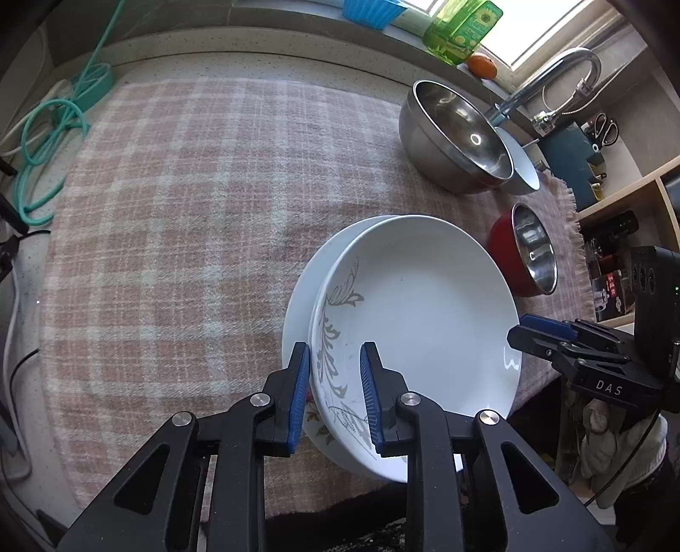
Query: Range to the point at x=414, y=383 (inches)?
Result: 7 inches, roughly.
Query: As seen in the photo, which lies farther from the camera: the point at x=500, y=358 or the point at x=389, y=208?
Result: The point at x=389, y=208, by depth.
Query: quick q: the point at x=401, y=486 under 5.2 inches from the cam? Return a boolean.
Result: false
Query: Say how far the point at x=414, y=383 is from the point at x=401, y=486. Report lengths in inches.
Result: Looks like 4 inches.
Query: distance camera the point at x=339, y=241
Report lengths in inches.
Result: 6 inches, roughly.
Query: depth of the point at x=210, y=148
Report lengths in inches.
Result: Roughly 7 inches from the viewpoint.
